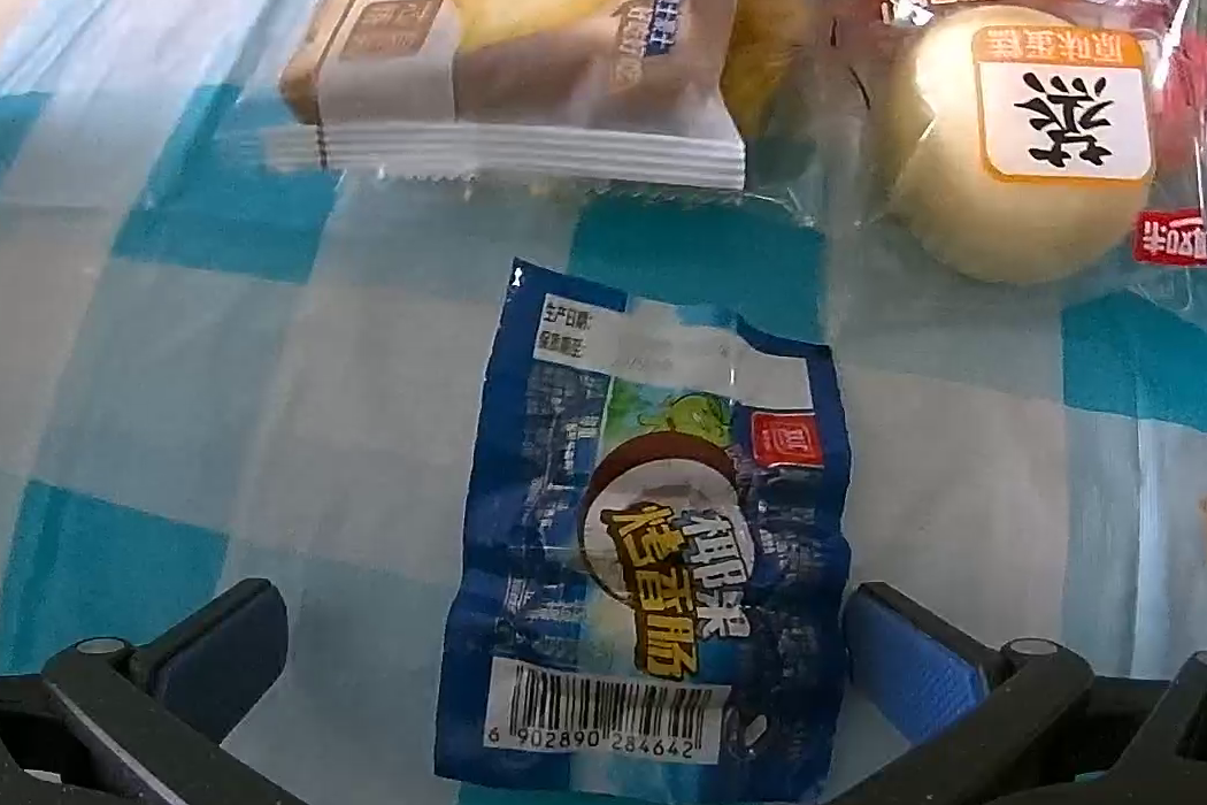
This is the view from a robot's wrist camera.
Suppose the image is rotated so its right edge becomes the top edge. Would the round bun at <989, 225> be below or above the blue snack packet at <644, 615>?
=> Above.
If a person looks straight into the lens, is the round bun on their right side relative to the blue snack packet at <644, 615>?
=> No.
